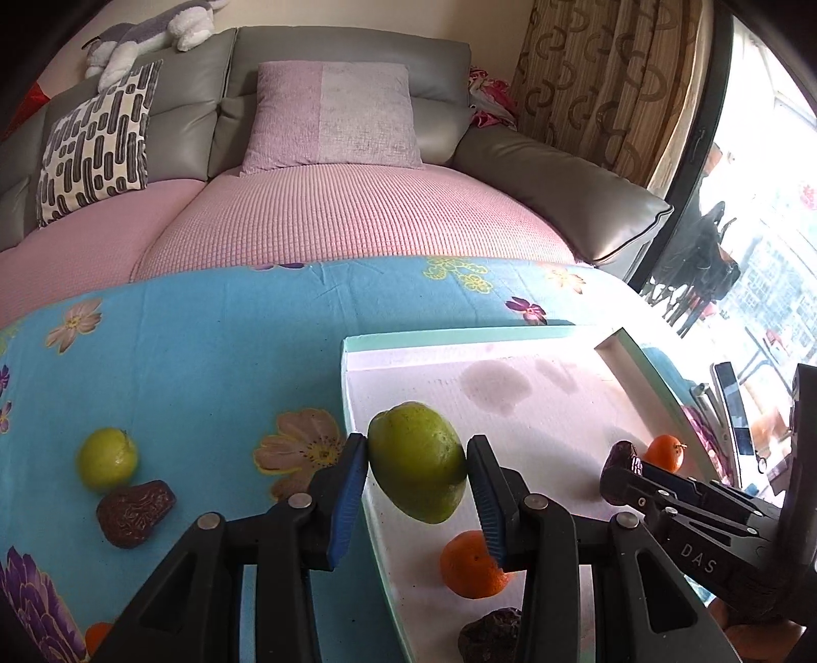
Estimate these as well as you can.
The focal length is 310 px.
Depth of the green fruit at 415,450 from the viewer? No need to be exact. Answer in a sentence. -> The green fruit at 415,450 is at a depth of 103 millimetres.
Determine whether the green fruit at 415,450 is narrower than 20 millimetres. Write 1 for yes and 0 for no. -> 0
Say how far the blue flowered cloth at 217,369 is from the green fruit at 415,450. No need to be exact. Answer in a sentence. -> From the blue flowered cloth at 217,369 to the green fruit at 415,450 it is 171 millimetres.
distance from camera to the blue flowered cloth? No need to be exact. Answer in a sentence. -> The camera's distance to the blue flowered cloth comes out to 194 millimetres.
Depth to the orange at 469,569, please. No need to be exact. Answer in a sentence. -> The orange at 469,569 has a depth from the camera of 116 millimetres.
